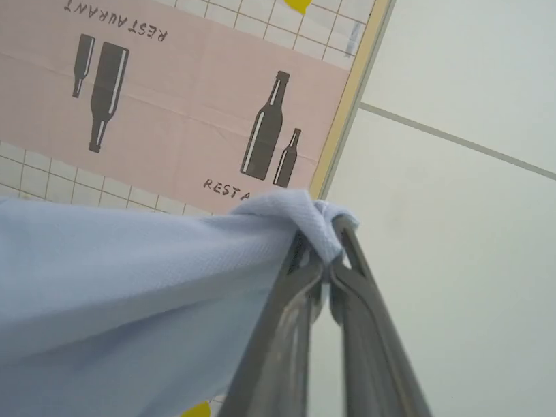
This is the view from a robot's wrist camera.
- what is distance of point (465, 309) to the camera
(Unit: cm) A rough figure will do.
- 70 centimeters
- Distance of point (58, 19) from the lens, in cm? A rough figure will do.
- 52 centimeters
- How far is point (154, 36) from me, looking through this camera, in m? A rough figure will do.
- 0.50 meters
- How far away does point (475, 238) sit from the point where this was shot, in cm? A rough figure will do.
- 65 centimeters
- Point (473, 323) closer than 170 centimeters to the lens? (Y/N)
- Y
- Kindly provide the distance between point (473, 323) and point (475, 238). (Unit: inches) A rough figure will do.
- 8 inches
